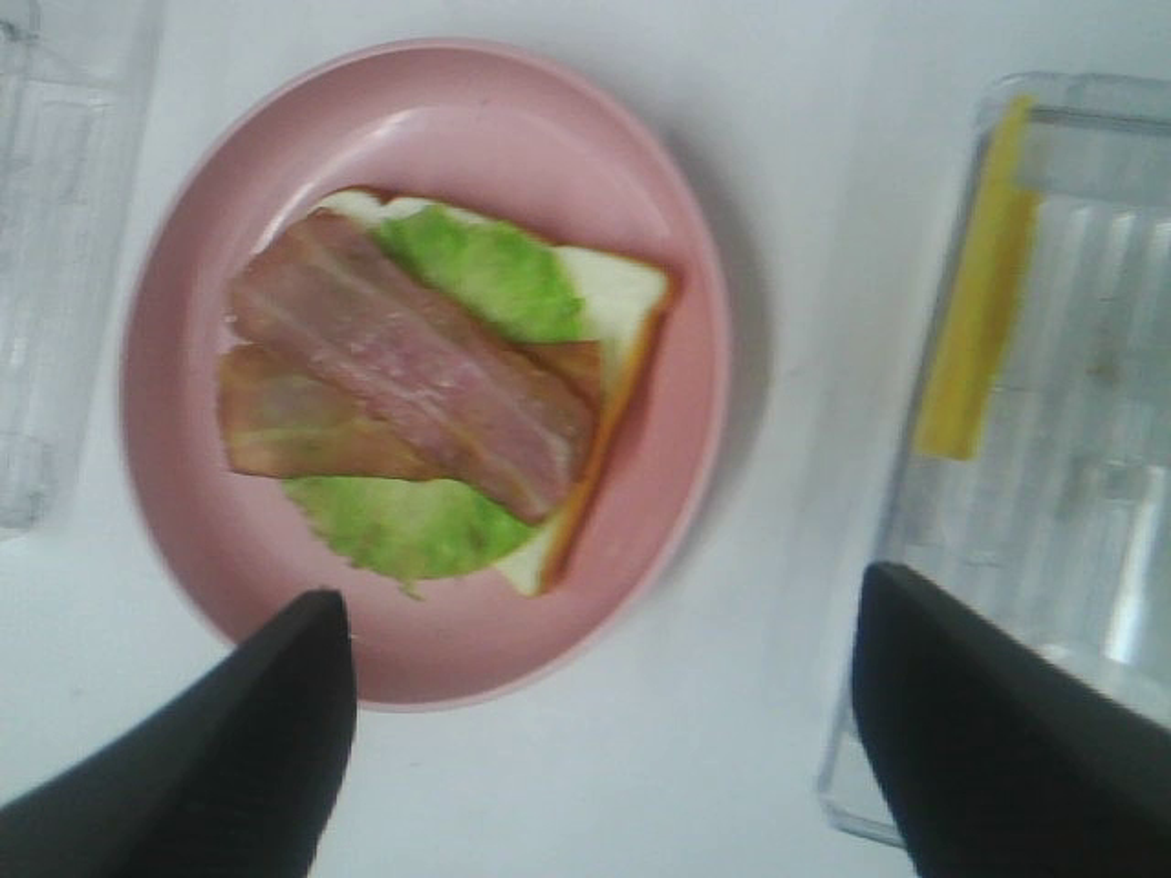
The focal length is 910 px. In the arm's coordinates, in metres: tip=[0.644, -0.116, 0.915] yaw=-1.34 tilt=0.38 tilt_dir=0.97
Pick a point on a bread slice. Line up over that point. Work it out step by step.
Bread slice: at (624, 291)
Spot straight below the gripper: (707, 476)
Error right in the image ~ -0.028 m
Error up in the image ~ 0.053 m
Image right, in the arm's axes = (cos(yaw), sin(yaw)) = (cos(-1.34), sin(-1.34)) = (0.229, -0.973)
Image up, in the arm's axes = (-sin(yaw), cos(yaw)) = (0.973, 0.229)
Move = error right * image right + error up * image up = -0.028 * (0.229, -0.973) + 0.053 * (0.973, 0.229) = (0.045, 0.039) m
Target = tip + move = (0.644, -0.116) + (0.045, 0.039) = (0.689, -0.077) m
Length of the move = sqrt(0.045**2 + 0.039**2) = 0.060 m
Lined up to begin with (within 0.02 m)? 0.060 >= 0.02, so no
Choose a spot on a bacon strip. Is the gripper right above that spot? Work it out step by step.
Bacon strip: at (322, 300)
Spot straight below the gripper: (707, 476)
Error right in the image ~ -0.123 m
Error up in the image ~ 0.050 m
Image right, in the arm's axes = (cos(yaw), sin(yaw)) = (cos(-1.34), sin(-1.34)) = (0.229, -0.973)
Image up, in the arm's axes = (-sin(yaw), cos(yaw)) = (0.973, 0.229)
Move = error right * image right + error up * image up = -0.123 * (0.229, -0.973) + 0.050 * (0.973, 0.229) = (0.020, 0.131) m
Target = tip + move = (0.644, -0.116) + (0.020, 0.131) = (0.664, 0.015) m
Length of the move = sqrt(0.020**2 + 0.131**2) = 0.133 m
Lined up (within 0.02 m)? 0.133 >= 0.02, so no
